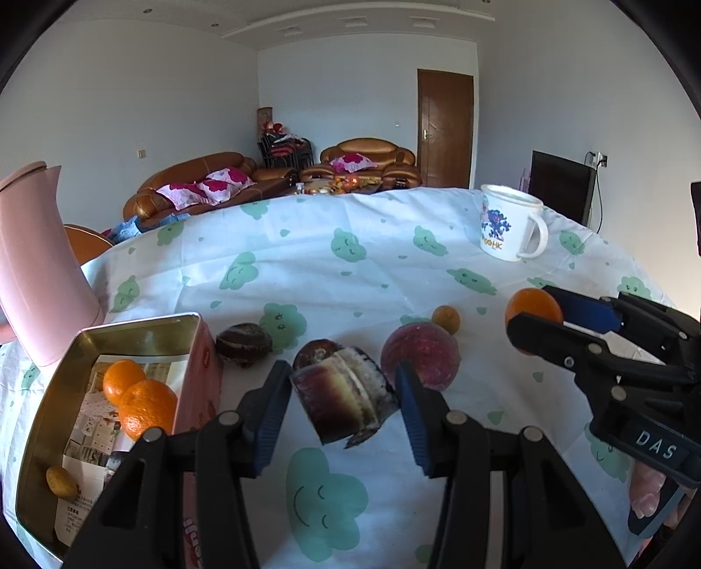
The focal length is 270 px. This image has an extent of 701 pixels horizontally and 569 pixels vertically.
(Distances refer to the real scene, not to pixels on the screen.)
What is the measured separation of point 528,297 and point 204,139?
3.73 metres

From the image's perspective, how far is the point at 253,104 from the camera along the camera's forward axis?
3.36 m

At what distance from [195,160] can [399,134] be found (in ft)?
9.62

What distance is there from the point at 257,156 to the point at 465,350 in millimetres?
4517

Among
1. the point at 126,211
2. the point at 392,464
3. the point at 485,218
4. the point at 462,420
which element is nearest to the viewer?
the point at 462,420

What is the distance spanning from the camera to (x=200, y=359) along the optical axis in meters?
0.15

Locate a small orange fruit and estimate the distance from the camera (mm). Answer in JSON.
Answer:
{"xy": [445, 318], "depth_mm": 210}

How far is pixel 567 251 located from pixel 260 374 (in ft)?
1.53

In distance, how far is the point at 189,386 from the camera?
0.13 metres

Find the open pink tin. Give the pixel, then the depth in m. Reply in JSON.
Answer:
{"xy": [200, 371], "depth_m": 0.149}

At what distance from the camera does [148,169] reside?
1973 mm

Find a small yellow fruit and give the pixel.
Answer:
[61,481]

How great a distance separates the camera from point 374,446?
0.467 ft

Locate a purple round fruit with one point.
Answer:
(420, 361)

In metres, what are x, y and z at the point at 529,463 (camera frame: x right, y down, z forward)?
(0.052, 0.045, 0.050)

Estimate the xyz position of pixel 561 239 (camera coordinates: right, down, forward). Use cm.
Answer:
(37.4, -10.3, 33.5)

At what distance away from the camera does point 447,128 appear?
3.29 meters

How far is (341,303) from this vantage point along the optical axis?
0.26m

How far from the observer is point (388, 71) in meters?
2.93

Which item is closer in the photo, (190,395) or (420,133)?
(190,395)

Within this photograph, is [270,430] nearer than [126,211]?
Yes
